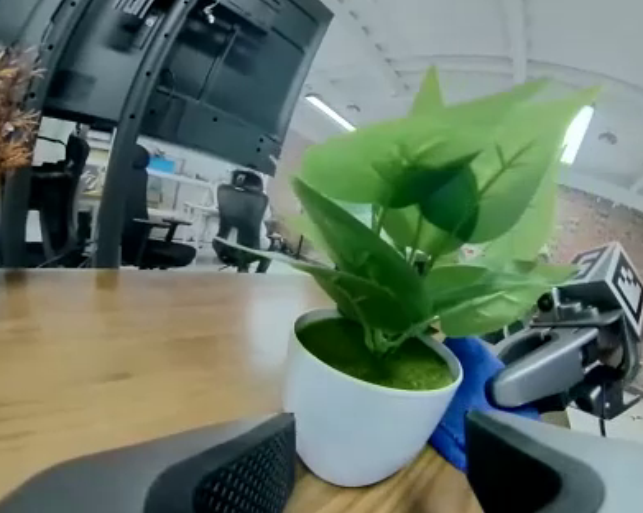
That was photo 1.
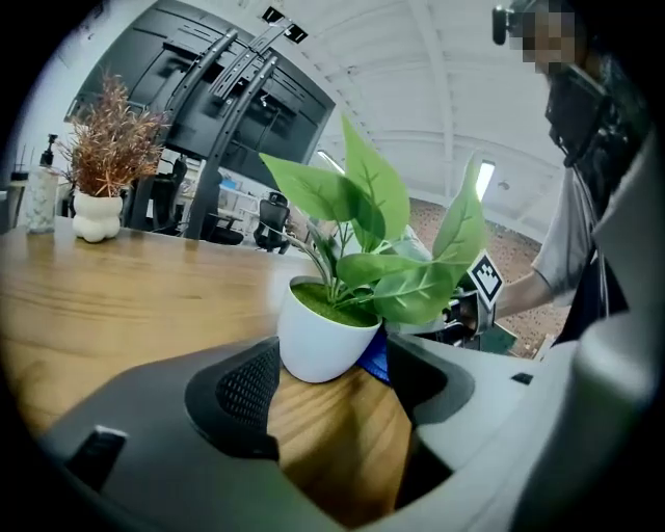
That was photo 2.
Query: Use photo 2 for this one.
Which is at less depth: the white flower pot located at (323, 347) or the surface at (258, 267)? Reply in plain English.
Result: Between the white flower pot located at (323, 347) and the surface at (258, 267), the one that comes first in depth is the white flower pot located at (323, 347).
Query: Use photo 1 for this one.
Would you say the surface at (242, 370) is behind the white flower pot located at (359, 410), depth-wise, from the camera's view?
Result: yes
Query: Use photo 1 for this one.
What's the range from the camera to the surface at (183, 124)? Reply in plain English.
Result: The surface at (183, 124) lies at roughly 58.7 centimetres from the camera.
